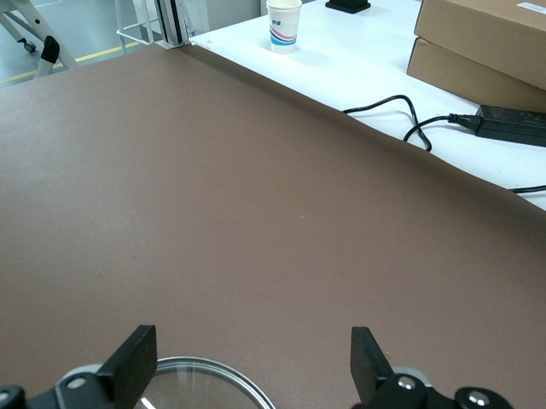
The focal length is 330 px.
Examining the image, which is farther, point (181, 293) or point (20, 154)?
point (20, 154)

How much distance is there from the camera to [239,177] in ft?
1.338

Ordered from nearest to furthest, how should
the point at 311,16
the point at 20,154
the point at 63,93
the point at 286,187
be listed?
the point at 286,187, the point at 20,154, the point at 63,93, the point at 311,16

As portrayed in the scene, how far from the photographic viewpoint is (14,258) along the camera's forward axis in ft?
1.055

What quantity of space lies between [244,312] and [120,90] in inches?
17.92

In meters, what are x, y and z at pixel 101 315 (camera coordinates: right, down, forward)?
(-0.151, 0.093, 0.283)

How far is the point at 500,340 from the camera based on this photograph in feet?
0.897

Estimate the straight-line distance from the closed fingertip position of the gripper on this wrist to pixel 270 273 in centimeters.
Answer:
15.1

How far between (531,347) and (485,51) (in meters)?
0.440

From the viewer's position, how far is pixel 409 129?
0.503 meters

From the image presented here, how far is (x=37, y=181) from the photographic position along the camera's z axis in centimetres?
39.7

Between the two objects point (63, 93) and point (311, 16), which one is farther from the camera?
point (311, 16)

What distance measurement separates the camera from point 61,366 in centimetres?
25.5

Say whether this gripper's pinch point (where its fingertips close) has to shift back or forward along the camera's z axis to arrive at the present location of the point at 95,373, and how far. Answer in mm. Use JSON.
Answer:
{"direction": "back", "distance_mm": 50}

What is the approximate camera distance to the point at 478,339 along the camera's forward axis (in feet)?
0.898

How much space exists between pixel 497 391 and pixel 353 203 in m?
0.212

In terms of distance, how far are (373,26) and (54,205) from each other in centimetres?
80.7

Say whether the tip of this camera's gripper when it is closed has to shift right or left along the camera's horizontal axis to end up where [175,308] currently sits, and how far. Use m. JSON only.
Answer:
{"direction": "left", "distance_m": 0.078}

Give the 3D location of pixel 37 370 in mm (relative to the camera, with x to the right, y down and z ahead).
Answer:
(-183, 125, 253)

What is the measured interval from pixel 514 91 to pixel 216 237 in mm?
497

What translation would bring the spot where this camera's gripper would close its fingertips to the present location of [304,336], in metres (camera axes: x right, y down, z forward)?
(0.034, 0.045, 0.109)

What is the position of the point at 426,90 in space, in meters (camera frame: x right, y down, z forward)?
(0.271, -0.213, 0.593)

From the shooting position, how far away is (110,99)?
531 mm

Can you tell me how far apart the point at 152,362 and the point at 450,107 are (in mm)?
587

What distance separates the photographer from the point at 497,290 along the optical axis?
0.305 m

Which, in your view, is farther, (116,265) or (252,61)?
(252,61)

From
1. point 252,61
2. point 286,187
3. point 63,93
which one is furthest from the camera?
point 252,61
